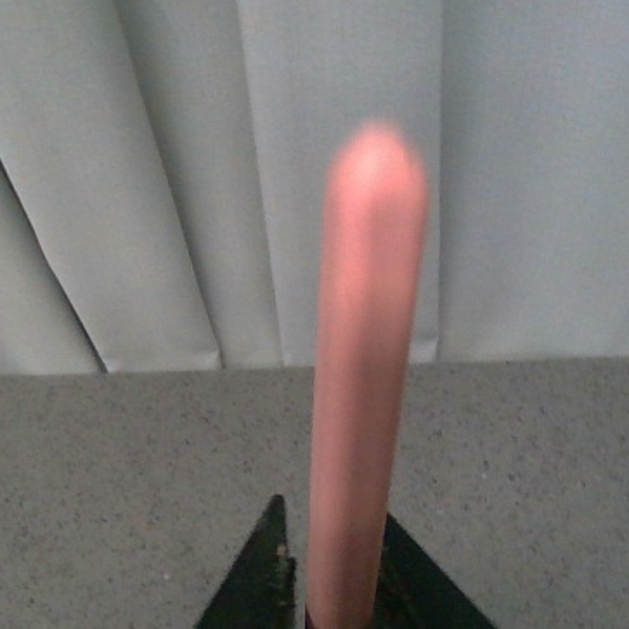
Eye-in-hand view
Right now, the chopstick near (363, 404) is 38 millimetres from the gripper tips.
